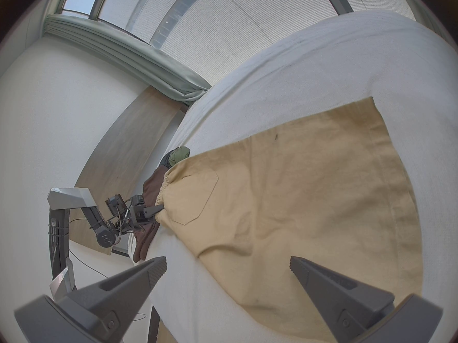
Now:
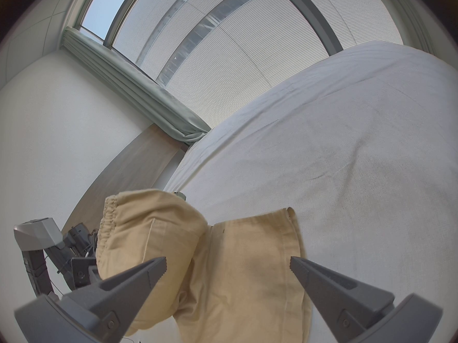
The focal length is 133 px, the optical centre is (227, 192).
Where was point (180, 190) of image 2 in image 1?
[184, 144]
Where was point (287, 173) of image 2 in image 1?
[301, 104]
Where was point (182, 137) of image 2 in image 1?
[181, 97]
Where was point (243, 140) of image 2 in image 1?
[249, 86]
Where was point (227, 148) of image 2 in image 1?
[232, 97]
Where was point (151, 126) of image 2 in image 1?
[147, 89]
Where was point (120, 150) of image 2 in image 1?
[117, 117]
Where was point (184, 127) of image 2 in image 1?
[182, 86]
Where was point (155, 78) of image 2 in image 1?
[148, 40]
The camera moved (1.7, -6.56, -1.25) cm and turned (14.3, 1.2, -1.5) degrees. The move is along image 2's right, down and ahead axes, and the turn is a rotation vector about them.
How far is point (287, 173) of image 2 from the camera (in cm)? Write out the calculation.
Same point in image 1: (301, 104)
Lens distortion: too large to triangulate
Depth by eye ~ 24.8 cm
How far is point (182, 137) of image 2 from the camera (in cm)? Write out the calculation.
Same point in image 1: (181, 97)
Lens distortion: too large to triangulate
Depth by eye ~ 124.4 cm
